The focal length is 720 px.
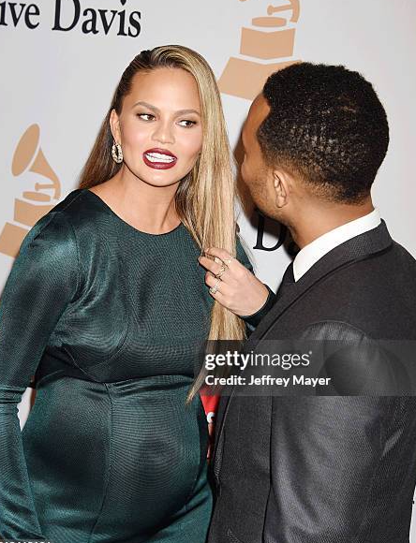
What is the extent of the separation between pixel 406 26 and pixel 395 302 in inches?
48.7

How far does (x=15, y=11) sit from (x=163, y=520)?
5.01 feet

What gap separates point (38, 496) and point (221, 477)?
0.48 m

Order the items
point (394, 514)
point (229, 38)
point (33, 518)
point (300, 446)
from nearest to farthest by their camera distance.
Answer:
point (300, 446) → point (394, 514) → point (33, 518) → point (229, 38)

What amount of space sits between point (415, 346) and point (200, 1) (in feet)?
4.48

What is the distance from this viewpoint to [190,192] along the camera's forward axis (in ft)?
5.91

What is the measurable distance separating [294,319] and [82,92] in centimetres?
129

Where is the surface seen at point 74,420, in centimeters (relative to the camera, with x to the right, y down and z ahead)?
(-28, 32, 153)

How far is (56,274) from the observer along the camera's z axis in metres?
1.43

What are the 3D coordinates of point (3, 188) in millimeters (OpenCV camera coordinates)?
(-638, -258, 2246)

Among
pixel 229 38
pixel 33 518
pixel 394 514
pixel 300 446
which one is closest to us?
pixel 300 446

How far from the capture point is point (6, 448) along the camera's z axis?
1.47 metres

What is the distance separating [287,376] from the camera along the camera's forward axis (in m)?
1.15

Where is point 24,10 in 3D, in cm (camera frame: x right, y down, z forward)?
(-55, -78, 217)

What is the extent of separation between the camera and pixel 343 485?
1059mm

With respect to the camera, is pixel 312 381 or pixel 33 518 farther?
pixel 33 518

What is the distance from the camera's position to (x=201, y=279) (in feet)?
5.62

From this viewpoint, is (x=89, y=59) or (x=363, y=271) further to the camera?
(x=89, y=59)

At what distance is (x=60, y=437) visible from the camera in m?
1.54

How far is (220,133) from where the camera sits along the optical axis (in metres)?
1.67

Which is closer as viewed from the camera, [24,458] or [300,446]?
[300,446]

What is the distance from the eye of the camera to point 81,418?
1.52 m

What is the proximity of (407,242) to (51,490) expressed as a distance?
1.24 metres
